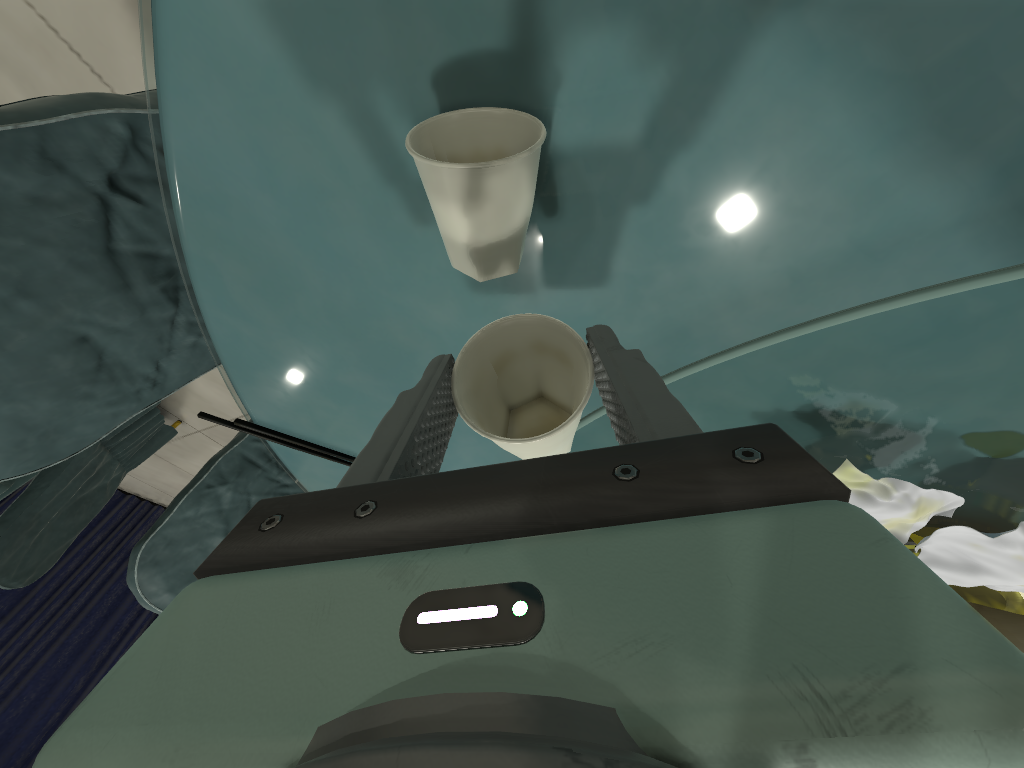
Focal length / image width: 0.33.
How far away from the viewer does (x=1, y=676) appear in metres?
2.621

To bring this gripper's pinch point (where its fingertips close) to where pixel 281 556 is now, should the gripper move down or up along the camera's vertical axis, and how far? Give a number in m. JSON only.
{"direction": "down", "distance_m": 0.041}

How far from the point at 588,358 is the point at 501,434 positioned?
8.0 centimetres

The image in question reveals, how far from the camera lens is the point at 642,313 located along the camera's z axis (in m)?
0.269

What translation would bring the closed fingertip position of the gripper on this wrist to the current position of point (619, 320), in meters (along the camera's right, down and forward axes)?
(0.075, -0.037, 0.091)

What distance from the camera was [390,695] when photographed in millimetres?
42

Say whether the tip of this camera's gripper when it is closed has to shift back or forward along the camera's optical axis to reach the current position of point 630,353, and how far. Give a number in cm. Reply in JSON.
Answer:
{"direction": "back", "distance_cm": 4.8}

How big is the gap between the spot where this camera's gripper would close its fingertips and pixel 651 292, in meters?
0.126

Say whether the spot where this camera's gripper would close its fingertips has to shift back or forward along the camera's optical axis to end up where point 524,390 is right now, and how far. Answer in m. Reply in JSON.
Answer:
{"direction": "forward", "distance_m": 0.041}

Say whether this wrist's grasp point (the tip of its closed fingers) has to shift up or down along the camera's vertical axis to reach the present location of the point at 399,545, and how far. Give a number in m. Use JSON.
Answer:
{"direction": "down", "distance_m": 0.038}

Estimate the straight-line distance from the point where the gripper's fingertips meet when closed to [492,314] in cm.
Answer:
11.9

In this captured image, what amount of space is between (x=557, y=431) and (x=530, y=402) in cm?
8.6

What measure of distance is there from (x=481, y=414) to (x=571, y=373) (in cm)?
5.2

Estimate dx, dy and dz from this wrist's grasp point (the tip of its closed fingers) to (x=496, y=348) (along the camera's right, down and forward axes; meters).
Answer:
(-0.013, -0.008, 0.010)

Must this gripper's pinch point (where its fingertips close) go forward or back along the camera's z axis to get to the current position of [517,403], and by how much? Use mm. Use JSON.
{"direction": "forward", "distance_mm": 47}

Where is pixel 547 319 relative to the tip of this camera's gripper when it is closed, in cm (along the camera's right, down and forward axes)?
(1.2, -2.0, -0.6)

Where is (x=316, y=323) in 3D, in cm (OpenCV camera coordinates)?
(-17.8, -5.5, 33.8)

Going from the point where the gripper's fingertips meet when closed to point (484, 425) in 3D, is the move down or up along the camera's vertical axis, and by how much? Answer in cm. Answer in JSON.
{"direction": "down", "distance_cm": 3.2}

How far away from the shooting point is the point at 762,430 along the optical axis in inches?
2.72

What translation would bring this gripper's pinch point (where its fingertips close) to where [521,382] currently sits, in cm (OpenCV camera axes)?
(0.1, 1.0, 3.6)
